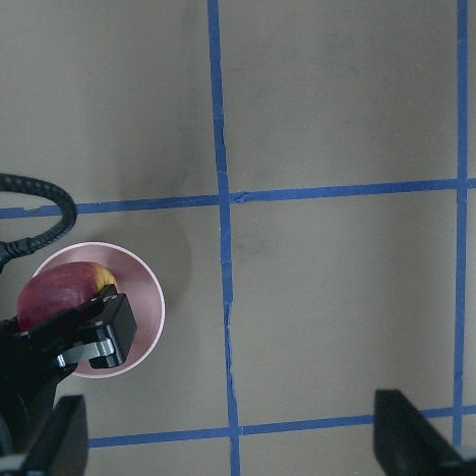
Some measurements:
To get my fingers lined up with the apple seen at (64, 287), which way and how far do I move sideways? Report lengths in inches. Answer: 3.9 inches left
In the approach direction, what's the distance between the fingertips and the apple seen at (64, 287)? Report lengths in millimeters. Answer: 161 millimeters
